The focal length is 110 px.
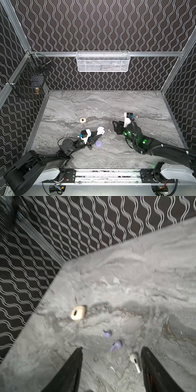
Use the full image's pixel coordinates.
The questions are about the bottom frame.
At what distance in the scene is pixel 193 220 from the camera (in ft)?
1.05

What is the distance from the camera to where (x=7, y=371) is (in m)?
0.47

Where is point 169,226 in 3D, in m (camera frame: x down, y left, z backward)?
(-0.238, -0.270, -0.375)

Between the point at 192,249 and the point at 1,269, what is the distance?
2.601 ft

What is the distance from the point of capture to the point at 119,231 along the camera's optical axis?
0.51 m

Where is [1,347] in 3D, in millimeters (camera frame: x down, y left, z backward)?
(232, 445, -577)

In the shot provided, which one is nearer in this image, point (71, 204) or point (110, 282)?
point (110, 282)

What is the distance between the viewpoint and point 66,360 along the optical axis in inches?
12.95

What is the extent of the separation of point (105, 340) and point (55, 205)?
603 mm

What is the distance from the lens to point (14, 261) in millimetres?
633

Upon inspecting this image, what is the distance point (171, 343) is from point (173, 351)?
1.4 cm

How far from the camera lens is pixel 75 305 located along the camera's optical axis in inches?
17.51

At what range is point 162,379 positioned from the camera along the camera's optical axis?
59mm

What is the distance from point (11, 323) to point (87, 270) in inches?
17.92

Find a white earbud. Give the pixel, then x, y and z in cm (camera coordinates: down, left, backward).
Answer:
[135,361], at (12.9, -7.7, -21.8)

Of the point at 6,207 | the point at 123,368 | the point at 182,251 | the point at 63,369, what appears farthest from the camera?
the point at 6,207

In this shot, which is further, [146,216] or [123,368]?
[146,216]

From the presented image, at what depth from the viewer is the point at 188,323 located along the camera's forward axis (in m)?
0.20

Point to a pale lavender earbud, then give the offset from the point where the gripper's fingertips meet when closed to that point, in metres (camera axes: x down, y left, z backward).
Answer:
(116, 345), offset (0.062, -0.033, -0.156)
